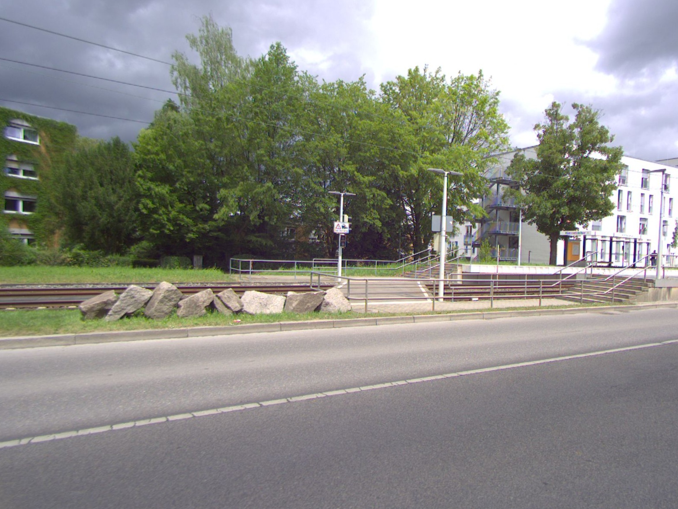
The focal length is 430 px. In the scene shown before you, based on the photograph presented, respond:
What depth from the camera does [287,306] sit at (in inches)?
355

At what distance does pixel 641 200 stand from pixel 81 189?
61261 millimetres

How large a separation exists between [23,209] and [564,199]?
1664 inches

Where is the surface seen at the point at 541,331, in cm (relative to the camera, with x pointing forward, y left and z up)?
(862, -419, -152)

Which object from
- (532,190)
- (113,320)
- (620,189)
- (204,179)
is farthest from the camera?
(620,189)

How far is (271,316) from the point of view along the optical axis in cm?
845

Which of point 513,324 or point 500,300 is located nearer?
point 513,324

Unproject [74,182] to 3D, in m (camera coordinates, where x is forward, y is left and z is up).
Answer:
(27.34, 16.52, 4.32)

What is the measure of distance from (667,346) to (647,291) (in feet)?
31.8

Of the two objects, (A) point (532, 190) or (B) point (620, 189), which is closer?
(A) point (532, 190)

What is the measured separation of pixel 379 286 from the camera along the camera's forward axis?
17.3 meters

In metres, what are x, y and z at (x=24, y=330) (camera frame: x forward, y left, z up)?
(6.67, 4.78, -1.11)

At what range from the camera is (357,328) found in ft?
27.4

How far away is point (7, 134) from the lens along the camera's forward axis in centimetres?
3247

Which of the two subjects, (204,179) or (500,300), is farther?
(204,179)

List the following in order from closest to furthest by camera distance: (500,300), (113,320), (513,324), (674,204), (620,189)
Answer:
(113,320)
(513,324)
(500,300)
(620,189)
(674,204)

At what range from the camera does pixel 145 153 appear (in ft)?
93.7

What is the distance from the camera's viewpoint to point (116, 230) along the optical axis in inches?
1181

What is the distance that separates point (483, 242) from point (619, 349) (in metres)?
40.6

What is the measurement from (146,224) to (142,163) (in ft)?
14.0

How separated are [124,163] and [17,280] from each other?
1531 cm

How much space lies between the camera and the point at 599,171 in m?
31.9

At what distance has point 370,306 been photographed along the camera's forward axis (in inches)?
438
